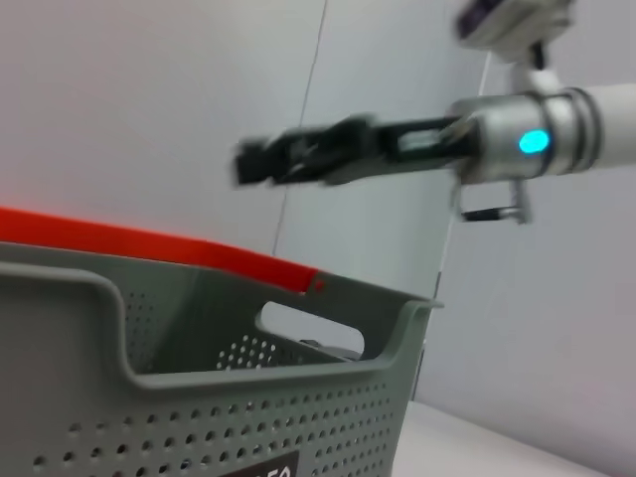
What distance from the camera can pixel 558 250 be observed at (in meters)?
0.863

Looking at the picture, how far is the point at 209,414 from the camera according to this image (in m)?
0.249

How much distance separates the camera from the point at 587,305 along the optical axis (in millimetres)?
838

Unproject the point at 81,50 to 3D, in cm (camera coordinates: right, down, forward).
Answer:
(-16.9, -14.1, 44.8)

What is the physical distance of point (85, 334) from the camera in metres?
0.200

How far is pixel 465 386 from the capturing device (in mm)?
923

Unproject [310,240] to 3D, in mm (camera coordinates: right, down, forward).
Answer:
(-2, -2, 697)

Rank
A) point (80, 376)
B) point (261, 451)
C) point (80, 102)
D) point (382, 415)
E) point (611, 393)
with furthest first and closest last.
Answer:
point (611, 393) > point (80, 102) > point (382, 415) > point (261, 451) > point (80, 376)

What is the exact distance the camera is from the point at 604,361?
0.821 meters

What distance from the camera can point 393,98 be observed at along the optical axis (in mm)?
767

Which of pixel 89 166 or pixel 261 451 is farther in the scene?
pixel 89 166

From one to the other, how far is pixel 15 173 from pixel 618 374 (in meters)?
0.757

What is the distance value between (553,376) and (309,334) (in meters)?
0.358

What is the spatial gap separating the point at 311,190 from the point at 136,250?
238 millimetres

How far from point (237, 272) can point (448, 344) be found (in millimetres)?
502

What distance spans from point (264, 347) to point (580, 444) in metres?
0.542

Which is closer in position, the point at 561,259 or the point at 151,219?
the point at 151,219

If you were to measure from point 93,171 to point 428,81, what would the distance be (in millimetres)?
507

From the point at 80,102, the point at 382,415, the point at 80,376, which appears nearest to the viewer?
the point at 80,376

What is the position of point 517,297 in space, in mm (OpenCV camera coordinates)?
(299, 81, 890)

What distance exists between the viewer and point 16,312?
0.183 m

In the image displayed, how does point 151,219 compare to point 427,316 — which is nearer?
point 427,316

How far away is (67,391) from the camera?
0.201m
